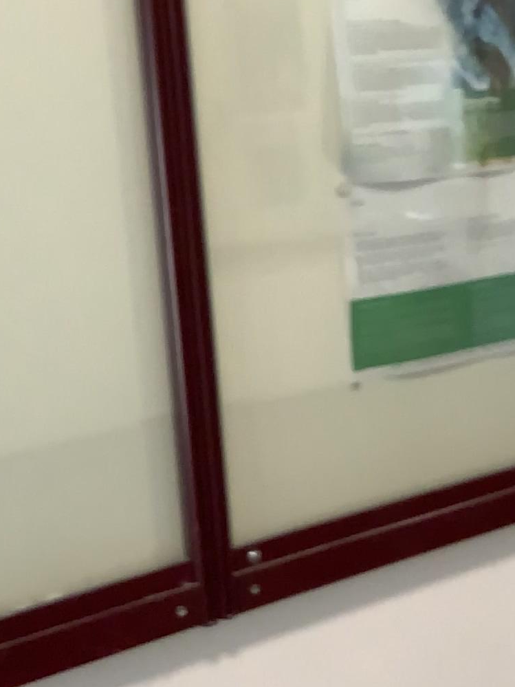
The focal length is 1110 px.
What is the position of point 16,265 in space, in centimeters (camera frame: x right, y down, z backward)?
(-30, -10, -139)

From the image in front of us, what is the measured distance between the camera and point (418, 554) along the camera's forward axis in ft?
5.92

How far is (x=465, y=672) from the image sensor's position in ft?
6.21

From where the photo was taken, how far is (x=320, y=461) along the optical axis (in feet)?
5.46

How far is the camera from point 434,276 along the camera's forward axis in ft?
5.64

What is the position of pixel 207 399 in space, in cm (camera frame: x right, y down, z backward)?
(-7, 8, -152)

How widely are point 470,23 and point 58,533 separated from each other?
97 cm

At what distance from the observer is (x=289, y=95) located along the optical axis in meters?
1.56

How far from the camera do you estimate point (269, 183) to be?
156cm

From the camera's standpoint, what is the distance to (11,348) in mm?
1398

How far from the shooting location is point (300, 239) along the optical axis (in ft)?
5.24

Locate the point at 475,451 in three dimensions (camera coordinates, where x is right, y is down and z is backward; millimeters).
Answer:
(356, 176, -1819)

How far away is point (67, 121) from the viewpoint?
1396 millimetres
